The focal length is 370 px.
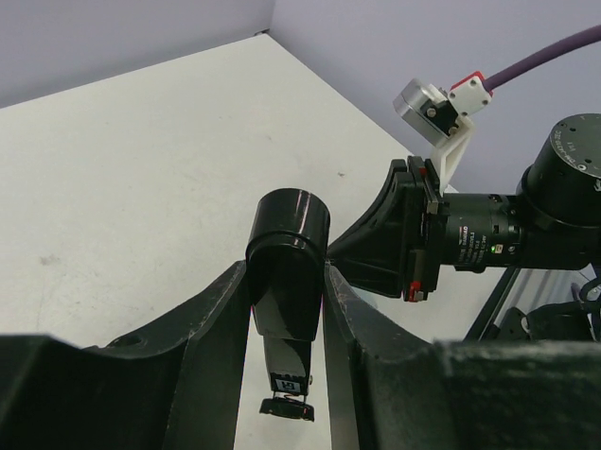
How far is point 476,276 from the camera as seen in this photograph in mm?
617

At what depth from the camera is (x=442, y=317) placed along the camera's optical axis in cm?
55.2

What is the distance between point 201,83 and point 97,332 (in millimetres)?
473

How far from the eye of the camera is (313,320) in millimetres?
88

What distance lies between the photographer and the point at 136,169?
539mm

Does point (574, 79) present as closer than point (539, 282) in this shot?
Yes

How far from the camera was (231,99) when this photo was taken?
2.244 ft

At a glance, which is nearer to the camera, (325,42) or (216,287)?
(216,287)

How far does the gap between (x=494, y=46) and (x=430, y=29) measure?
0.114 m

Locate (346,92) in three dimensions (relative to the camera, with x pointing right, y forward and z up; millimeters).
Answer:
(103, 827, 294)

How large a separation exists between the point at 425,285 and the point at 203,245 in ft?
1.044

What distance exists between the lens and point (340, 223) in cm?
59.4

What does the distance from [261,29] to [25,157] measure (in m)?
0.581

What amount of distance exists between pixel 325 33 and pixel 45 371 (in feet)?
2.850

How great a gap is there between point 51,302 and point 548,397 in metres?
0.485

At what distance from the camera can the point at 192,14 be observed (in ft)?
2.240

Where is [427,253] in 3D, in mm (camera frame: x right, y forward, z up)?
(91, 266, -21)

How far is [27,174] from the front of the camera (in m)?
0.485

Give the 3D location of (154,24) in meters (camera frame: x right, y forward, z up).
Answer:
(-0.251, 0.637, 0.346)

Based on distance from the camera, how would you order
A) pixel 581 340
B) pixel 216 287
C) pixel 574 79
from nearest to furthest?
pixel 216 287 < pixel 581 340 < pixel 574 79

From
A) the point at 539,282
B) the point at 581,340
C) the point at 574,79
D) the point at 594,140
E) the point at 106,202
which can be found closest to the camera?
the point at 594,140

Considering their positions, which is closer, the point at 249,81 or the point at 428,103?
the point at 428,103

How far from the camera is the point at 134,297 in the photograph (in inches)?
17.24
